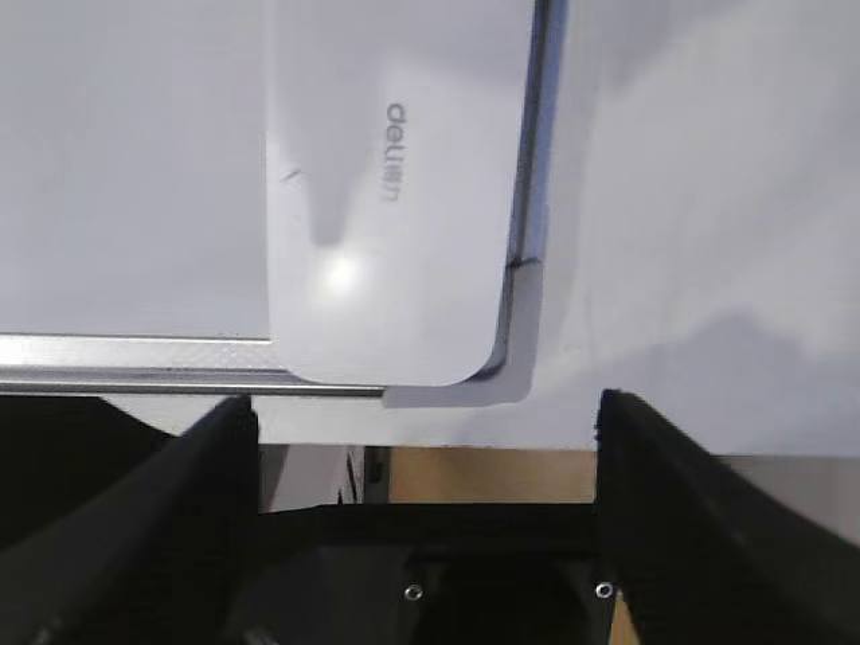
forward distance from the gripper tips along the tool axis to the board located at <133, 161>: 93 mm
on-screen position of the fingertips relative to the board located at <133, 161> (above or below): below
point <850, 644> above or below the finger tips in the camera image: below
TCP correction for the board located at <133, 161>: 82 mm left and 30 mm up
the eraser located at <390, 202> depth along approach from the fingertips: 57 mm
